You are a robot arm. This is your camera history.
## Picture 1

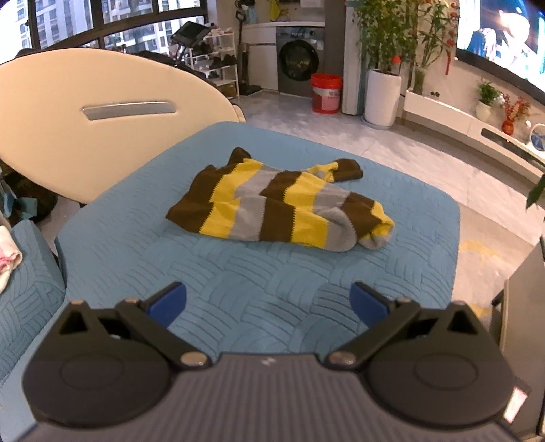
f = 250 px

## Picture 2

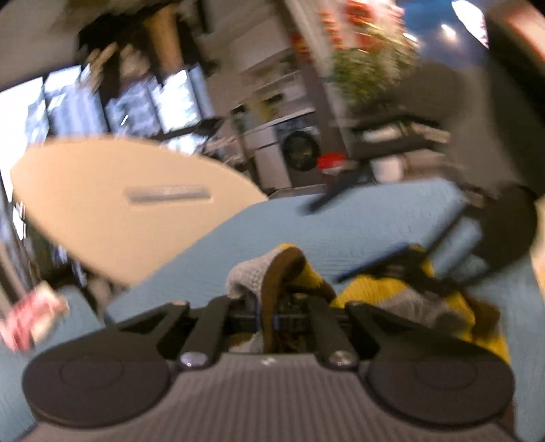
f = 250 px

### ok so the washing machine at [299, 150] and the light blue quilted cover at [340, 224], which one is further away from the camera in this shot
The washing machine

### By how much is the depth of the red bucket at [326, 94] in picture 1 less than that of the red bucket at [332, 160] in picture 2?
16.4 inches

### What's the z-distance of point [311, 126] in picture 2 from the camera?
102.1 inches

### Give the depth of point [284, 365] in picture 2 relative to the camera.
2.4 inches

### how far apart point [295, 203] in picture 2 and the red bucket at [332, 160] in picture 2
66.4 inches

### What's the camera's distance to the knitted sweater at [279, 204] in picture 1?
20.8 inches

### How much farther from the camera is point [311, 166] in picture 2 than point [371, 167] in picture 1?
80.8 inches

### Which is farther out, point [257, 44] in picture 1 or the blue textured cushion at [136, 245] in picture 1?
Point [257, 44] in picture 1

